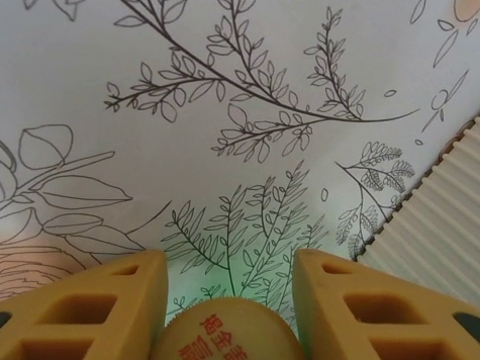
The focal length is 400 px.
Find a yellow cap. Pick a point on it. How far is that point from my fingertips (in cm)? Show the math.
Where the fingertips would meet: pixel (229, 268), depth: about 9.4 cm
Yellow cap: pixel (222, 332), depth: about 7.2 cm
Ahead = object depth - fingertip depth = 7.2 - 9.4 = -2.2 cm
Right of the fingertips: about -0.1 cm
Down from the fingertips: about 0.4 cm
Distance = sqrt(ahead^2 + right^2 + down^2) = sqrt((-2.2)^2 + (-0.1)^2 + 0.4^2) = 2.2 cm
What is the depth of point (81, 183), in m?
0.074
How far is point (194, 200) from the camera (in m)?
0.091
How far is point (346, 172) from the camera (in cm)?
11.4
